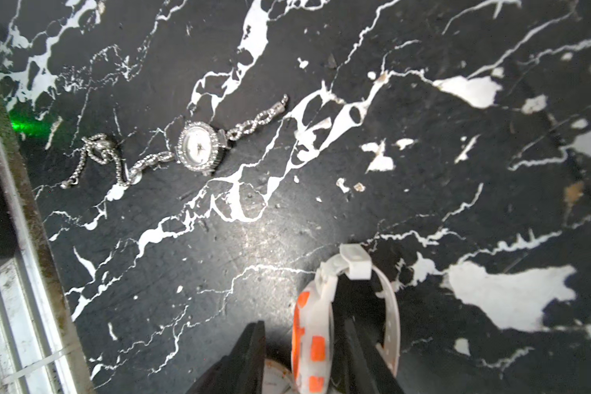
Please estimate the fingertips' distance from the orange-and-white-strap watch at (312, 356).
About 0.9 cm from the orange-and-white-strap watch at (312, 356).
